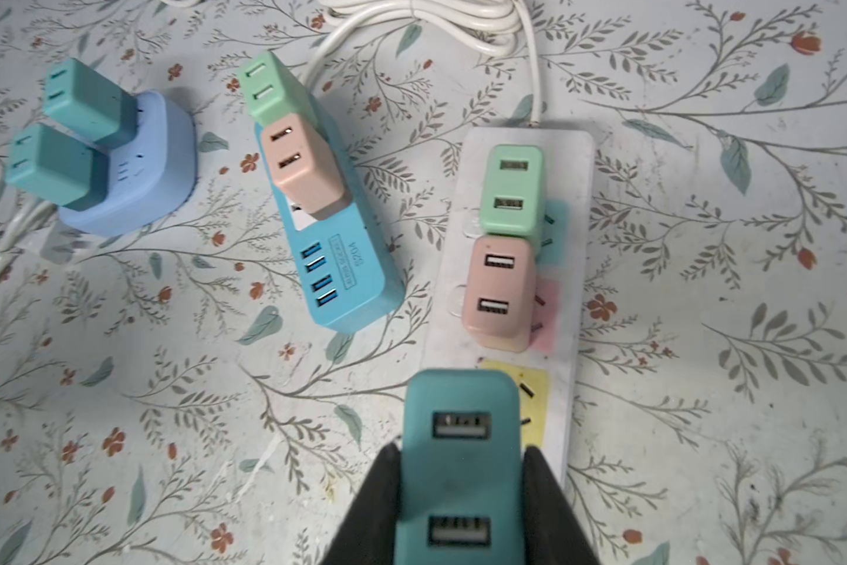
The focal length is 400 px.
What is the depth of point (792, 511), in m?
0.18
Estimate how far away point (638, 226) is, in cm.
23.3
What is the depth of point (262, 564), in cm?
22.1
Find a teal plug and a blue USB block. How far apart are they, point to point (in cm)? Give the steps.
Teal plug: pixel (90, 103), depth ≈ 27.5 cm
Blue USB block: pixel (457, 546), depth ≈ 7.8 cm
Offset in the image plane ≈ 29.7 cm
Depth offset = 27.5 − 7.8 = 19.7 cm
Distance = √(offset in the image plane² + depth offset²) = √(29.7² + 19.7²) = 35.6 cm
